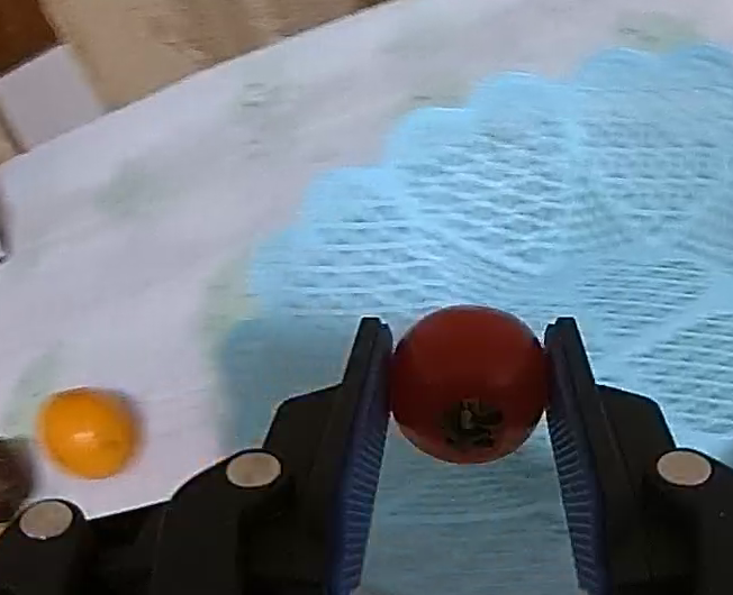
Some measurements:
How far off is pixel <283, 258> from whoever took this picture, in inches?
approx. 9.2 in
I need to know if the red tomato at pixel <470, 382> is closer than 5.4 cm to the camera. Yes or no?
no
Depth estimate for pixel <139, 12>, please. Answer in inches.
approx. 26.9 in
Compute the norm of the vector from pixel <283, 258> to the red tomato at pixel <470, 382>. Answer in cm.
approx. 13.4 cm
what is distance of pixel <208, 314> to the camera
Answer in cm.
approx. 31.7 cm
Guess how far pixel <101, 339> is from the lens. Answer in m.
approx. 0.337 m
